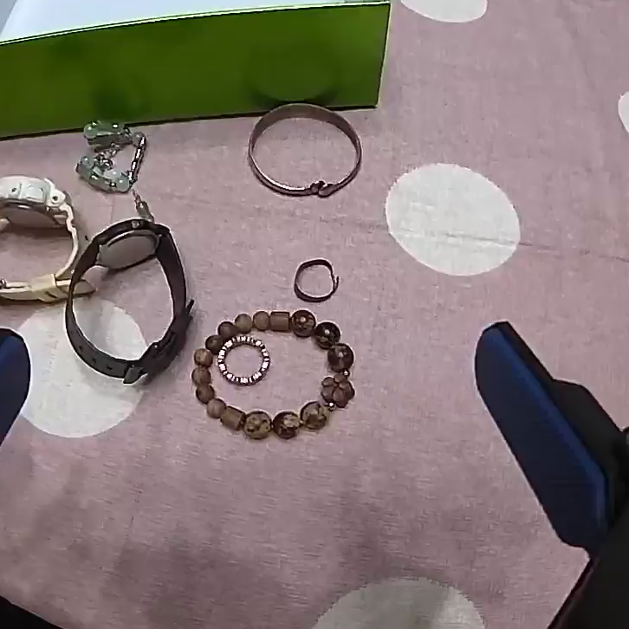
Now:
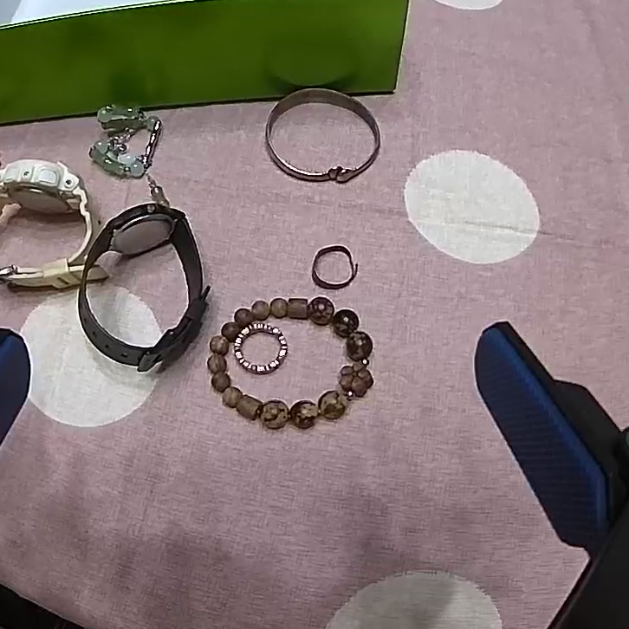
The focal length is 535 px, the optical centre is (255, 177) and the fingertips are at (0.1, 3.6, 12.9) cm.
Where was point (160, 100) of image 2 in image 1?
[144, 116]
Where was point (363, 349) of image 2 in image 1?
[344, 361]
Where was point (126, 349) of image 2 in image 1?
[111, 362]
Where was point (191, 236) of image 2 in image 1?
[175, 251]
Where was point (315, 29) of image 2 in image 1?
[297, 45]
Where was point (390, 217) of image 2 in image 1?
[371, 231]
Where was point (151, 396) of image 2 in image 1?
[136, 408]
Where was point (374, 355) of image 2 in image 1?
[355, 366]
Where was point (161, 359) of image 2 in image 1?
[146, 371]
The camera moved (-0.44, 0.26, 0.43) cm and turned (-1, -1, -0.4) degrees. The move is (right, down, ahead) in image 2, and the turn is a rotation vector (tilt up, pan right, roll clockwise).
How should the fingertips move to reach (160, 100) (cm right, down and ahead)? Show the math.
In image 1: (144, 116)
Lens distortion: small
Without the rotation = (144, 116) rotated by (1, 1, 0.4) degrees = (154, 106)
Disparity in x = 154 - 160 = -6 px, too small to triangulate
Estimated depth ≈ 30.0 cm
Right of the camera = (x - centre x) * depth / focal length = (160 - 255) * 30.0 / 535 = -5.3 cm
Down from the camera = (y - centre y) * depth / focal length = (100 - 177) * 30.0 / 535 = -4.3 cm
From the fingertips = (right, down, depth) - fingertips = (-5.3, -4.3, 30.0) - (0.1, 3.6, 12.9) = (-5.4, -7.9, 17.1) cm
Between the fingers? no
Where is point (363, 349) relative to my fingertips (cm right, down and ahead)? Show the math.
In image 1: (344, 361)
Lens distortion: too large to triangulate
Estimated depth ≈ 20.9 cm
Right of the camera ≈ 4.5 cm
Down from the camera ≈ 7.1 cm
From the fingertips = (right, down, depth) - fingertips = (4.5, 7.1, 20.9) - (0.1, 3.6, 12.9) = (4.4, 3.5, 8.0) cm
Between the fingers? no
